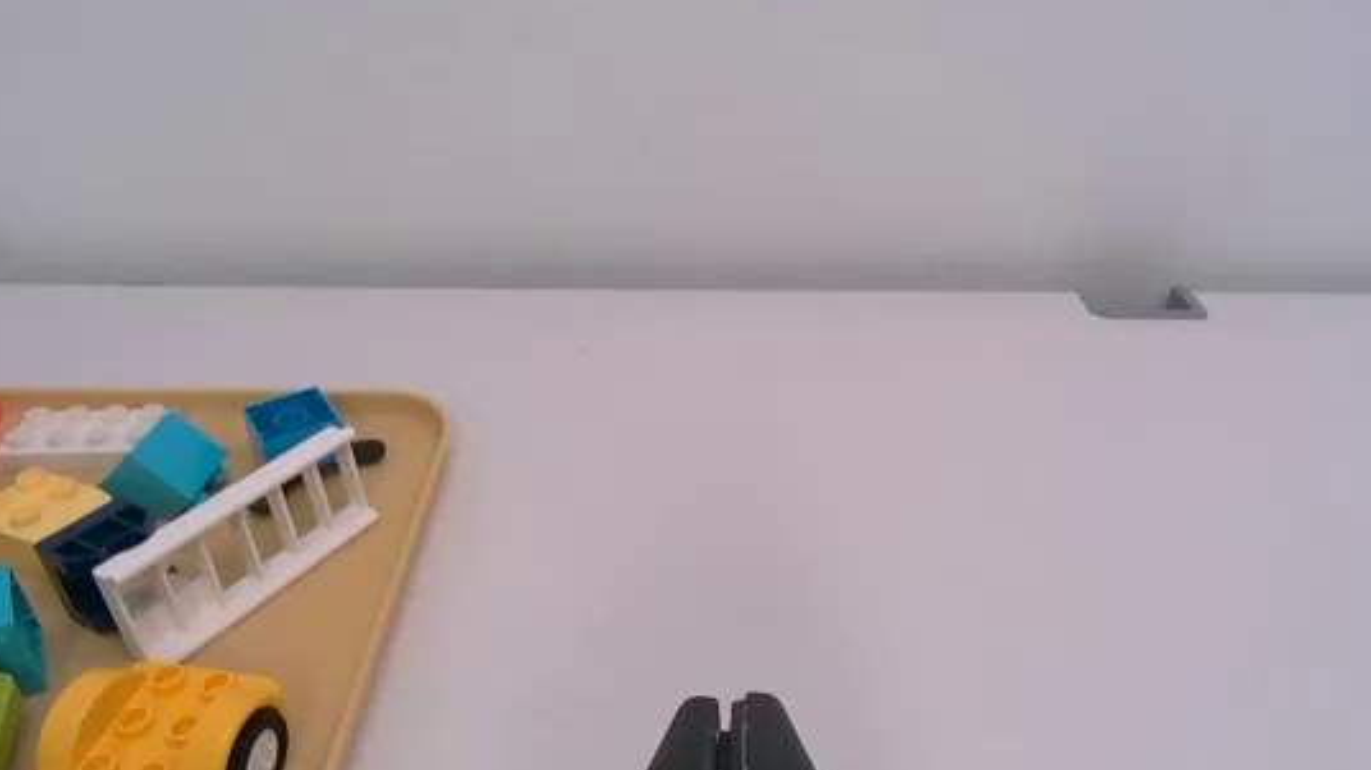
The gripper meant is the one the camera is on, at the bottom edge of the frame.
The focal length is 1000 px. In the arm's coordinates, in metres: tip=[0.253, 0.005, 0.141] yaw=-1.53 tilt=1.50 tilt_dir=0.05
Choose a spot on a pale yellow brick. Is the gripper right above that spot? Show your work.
Pale yellow brick: pixel (37, 512)
Going straight down, the gripper lands: below the picture
Gap right in the picture ≈ -0.250 m
Gap up in the picture ≈ 0.224 m
Picture right, in the arm's axes = (cos(yaw), sin(yaw)) = (cos(-1.53), sin(-1.53)) = (0.041, -0.999)
Picture up, in the arm's axes = (-sin(yaw), cos(yaw)) = (0.999, 0.041)
Move = gap right × picture right + gap up × picture up = -0.250 × (0.041, -0.999) + 0.224 × (0.999, 0.041) = (0.214, 0.259) m
Target = tip + move = (0.253, 0.005) + (0.214, 0.259) = (0.467, 0.264) m
Length of the move = √(0.214² + 0.259²) = 0.336 m
Lined up (within 0.02 m)? 0.336 ≥ 0.02, so no
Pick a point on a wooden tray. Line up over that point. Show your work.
Wooden tray: pixel (367, 653)
Going straight down, the gripper lands: below the picture
Gap right in the picture ≈ -0.117 m
Gap up in the picture ≈ 0.176 m
Picture right, in the arm's axes = (cos(yaw), sin(yaw)) = (cos(-1.53), sin(-1.53)) = (0.041, -0.999)
Picture up, in the arm's axes = (-sin(yaw), cos(yaw)) = (0.999, 0.041)
Move = gap right × picture right + gap up × picture up = -0.117 × (0.041, -0.999) + 0.176 × (0.999, 0.041) = (0.171, 0.124) m
Target = tip + move = (0.253, 0.005) + (0.171, 0.124) = (0.424, 0.129) m
Length of the move = √(0.171² + 0.124²) = 0.211 m
Lined up before moving (within 0.02 m)? 0.211 ≥ 0.02, so no
